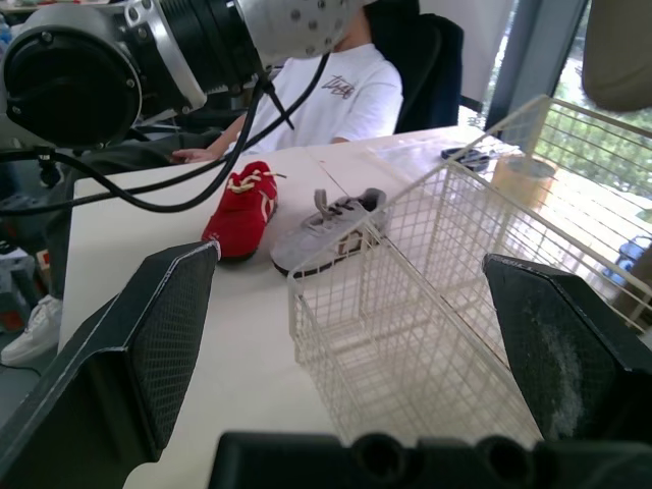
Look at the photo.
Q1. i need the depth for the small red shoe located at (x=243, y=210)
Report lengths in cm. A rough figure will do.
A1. It's 49 centimeters away.

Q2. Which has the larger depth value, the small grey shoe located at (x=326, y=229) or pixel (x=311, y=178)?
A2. Pixel (x=311, y=178) lies farther out.

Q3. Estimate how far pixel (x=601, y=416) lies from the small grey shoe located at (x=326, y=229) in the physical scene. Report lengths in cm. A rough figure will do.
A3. It comes to 39 centimeters.

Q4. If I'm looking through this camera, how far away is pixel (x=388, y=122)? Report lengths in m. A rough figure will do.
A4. About 0.89 meters from the camera.

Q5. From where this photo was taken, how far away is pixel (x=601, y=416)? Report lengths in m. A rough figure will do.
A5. 0.06 meters.

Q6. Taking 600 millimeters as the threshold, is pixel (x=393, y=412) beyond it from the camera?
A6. no

